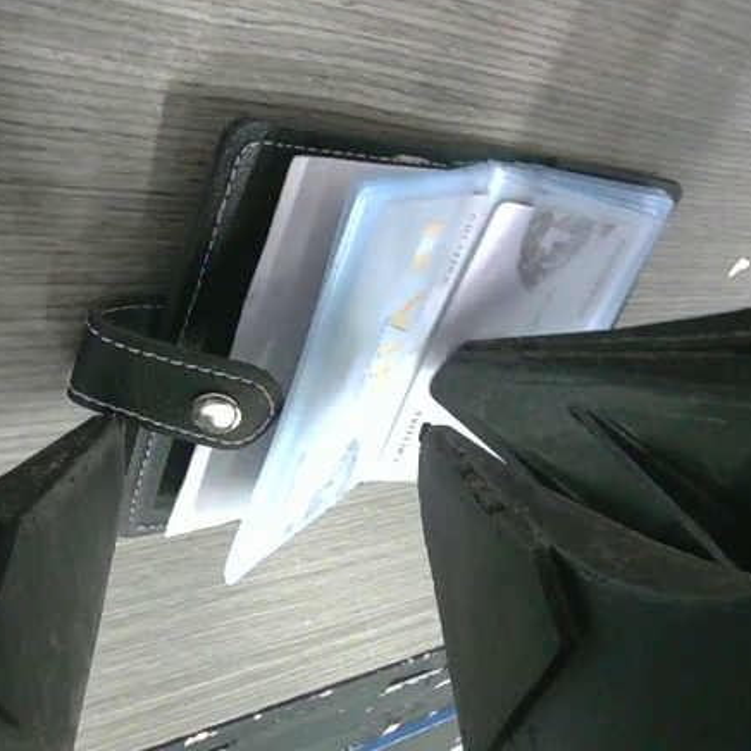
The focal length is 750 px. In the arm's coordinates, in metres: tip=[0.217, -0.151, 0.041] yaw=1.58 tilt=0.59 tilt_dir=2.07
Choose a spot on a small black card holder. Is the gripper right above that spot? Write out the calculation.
Small black card holder: pixel (155, 376)
Spot straight below the gripper: (218, 373)
Offset right in the picture ≈ -0.020 m
Offset up in the picture ≈ 0.018 m
Picture right, in the arm's axes = (cos(yaw), sin(yaw)) = (cos(1.58), sin(1.58)) = (-0.009, 1.000)
Picture up, in the arm's axes = (-sin(yaw), cos(yaw)) = (-1.000, -0.009)
Move = offset right × picture right + offset up × picture up = -0.020 × (-0.009, 1.000) + 0.018 × (-1.000, -0.009) = (-0.018, -0.020) m
Target = tip + move = (0.217, -0.151) + (-0.018, -0.020) = (0.199, -0.171) m
Length of the move = √((-0.018)² + (-0.020)²) = 0.027 m
Lined up (within 0.02 m)? 0.027 ≥ 0.02, so no
